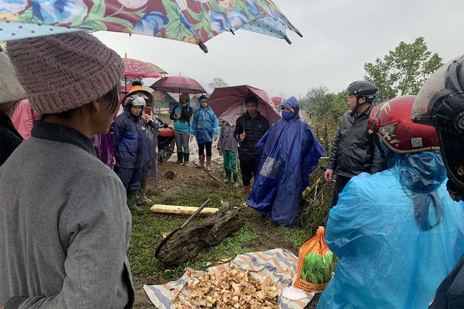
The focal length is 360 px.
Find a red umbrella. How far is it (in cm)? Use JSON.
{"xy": [237, 105], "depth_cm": 473.3}
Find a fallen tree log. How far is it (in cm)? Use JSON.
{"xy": [200, 235], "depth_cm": 318.2}
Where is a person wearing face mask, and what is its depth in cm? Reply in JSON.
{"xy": [284, 165], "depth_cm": 373.1}
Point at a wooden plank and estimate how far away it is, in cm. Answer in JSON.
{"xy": [179, 211], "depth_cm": 400.9}
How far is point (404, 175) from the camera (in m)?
1.656
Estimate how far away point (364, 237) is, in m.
1.623
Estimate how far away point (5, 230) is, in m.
1.282
